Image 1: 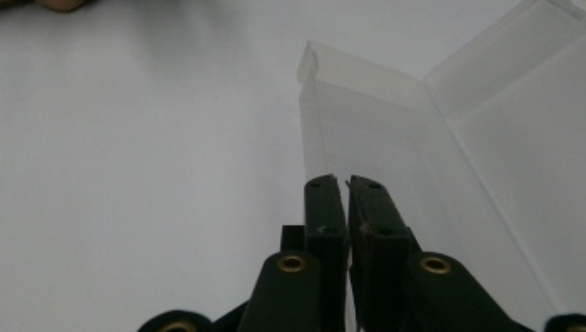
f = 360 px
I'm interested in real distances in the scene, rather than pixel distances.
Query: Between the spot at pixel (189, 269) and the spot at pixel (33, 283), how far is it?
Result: Straight line: 71 mm.
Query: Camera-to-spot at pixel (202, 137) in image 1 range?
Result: 221 mm or so.
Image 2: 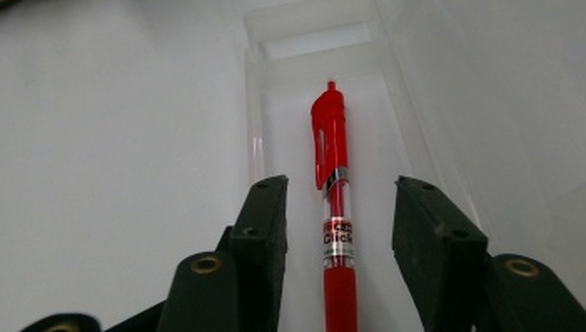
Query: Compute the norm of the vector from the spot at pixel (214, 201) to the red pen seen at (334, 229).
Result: Estimated: 61 mm.
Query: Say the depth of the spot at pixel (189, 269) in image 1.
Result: It's about 175 mm away.
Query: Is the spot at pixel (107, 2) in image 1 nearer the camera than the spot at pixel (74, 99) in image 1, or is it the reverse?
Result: The spot at pixel (74, 99) in image 1 is the nearer one.
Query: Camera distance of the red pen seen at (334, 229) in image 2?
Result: That's 138 mm.
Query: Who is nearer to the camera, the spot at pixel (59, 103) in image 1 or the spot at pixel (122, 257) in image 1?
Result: That would be the spot at pixel (122, 257) in image 1.
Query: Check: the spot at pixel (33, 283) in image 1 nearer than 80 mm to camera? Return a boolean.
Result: false
